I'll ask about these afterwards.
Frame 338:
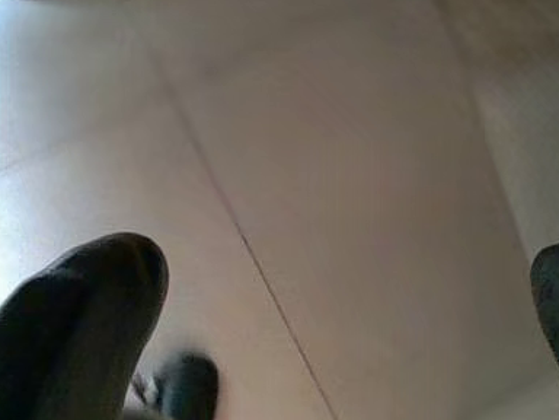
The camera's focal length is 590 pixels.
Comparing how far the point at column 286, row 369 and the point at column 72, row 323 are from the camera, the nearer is the point at column 72, row 323.
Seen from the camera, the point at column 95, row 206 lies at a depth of 0.652 m.
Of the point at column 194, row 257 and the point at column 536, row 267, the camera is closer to the point at column 536, row 267.
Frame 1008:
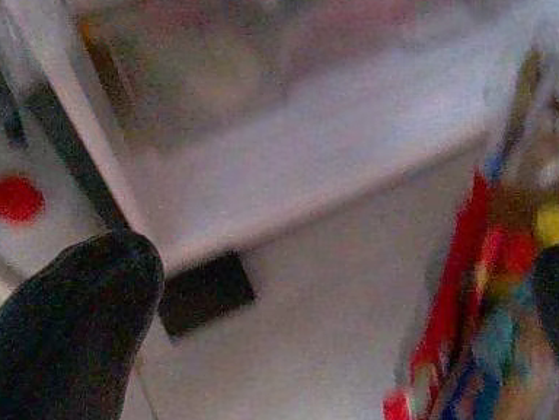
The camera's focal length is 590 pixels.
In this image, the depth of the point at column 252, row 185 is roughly 0.681 m.
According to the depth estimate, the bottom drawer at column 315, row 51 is 0.645 m from the camera.
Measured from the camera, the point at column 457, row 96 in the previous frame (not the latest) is 0.691 m away.
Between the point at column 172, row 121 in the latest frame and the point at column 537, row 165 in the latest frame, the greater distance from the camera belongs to the point at column 172, row 121 in the latest frame.
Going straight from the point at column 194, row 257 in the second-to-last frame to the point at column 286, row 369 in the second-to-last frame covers 0.163 m.
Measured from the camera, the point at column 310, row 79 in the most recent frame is 0.682 m away.
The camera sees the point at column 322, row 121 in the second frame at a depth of 0.702 m.
